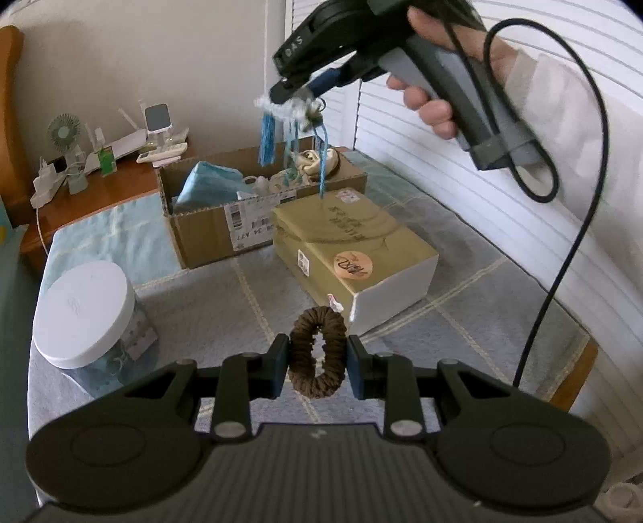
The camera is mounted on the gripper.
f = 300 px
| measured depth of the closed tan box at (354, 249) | 23.5 cm. |
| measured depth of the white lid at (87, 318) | 16.3 cm. |
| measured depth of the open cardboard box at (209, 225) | 27.2 cm. |
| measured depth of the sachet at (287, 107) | 23.9 cm. |
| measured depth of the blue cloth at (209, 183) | 27.6 cm. |
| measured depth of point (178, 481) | 4.0 cm. |
